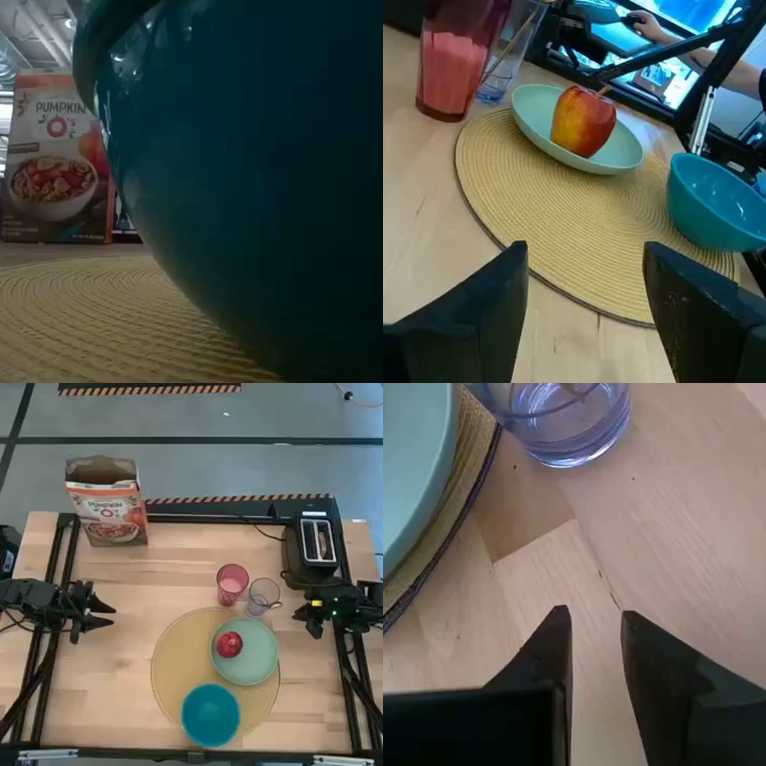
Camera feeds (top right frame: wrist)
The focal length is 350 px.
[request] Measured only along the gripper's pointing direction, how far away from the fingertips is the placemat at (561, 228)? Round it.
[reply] 8 in
